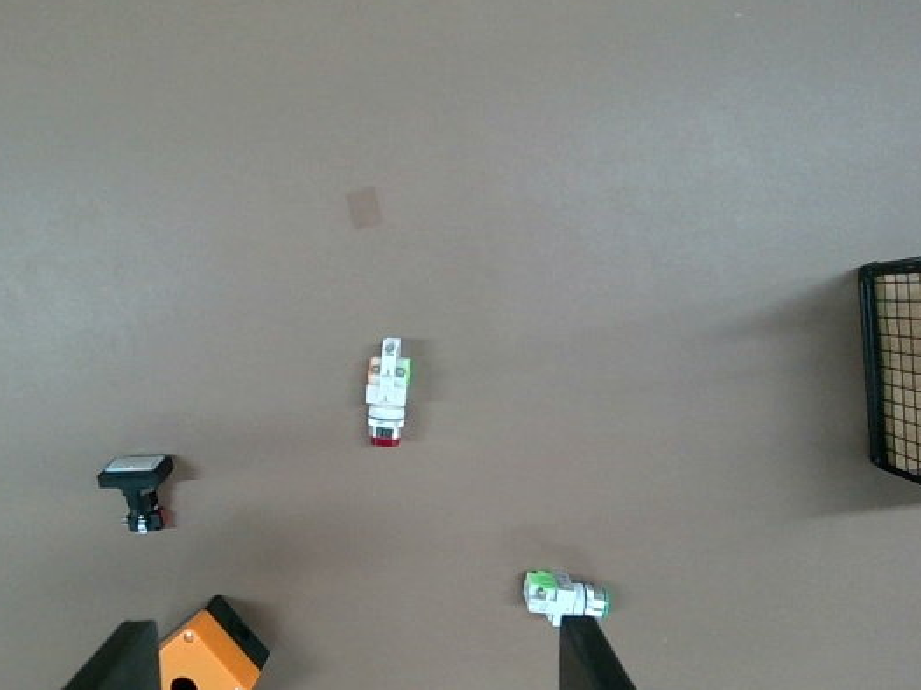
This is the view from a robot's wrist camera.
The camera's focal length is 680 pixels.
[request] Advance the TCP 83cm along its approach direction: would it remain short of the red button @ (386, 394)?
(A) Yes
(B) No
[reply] (B) No
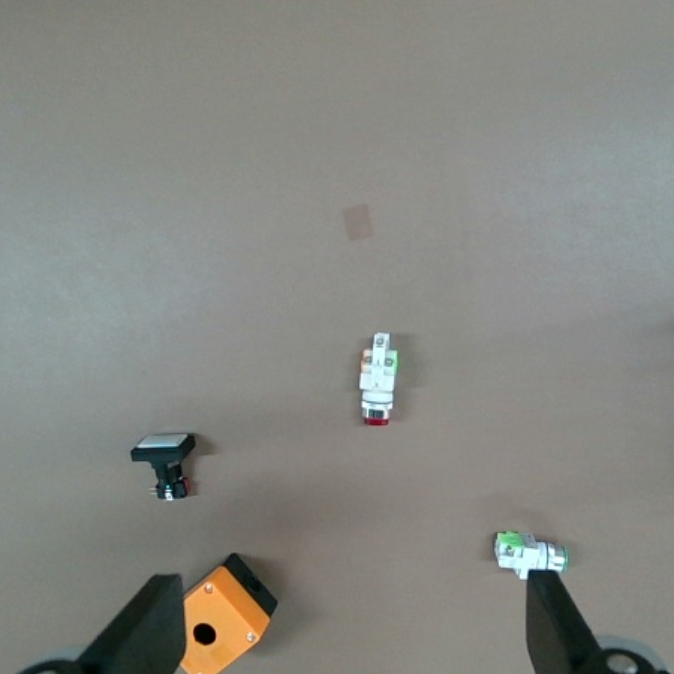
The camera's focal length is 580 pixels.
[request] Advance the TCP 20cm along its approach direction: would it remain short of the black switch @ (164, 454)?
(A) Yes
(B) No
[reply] (A) Yes
